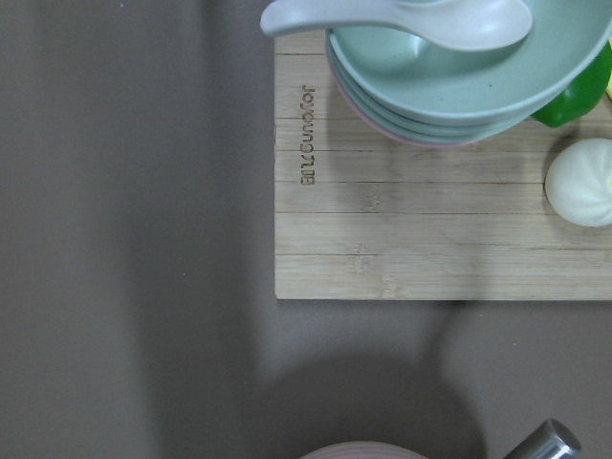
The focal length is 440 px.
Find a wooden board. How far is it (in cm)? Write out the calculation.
Position in the image: (402, 230)
Edges: (274, 165), (547, 165)
Apparent size = 547 − 274 = 273 px
Actual size ≈ 19.9 cm
Distance = focal length × actual size ÷ apparent size = 440 × 19.9 ÷ 273 = 32.1 cm
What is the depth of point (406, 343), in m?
0.340
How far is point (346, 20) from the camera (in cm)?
21.7
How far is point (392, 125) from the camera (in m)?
0.247
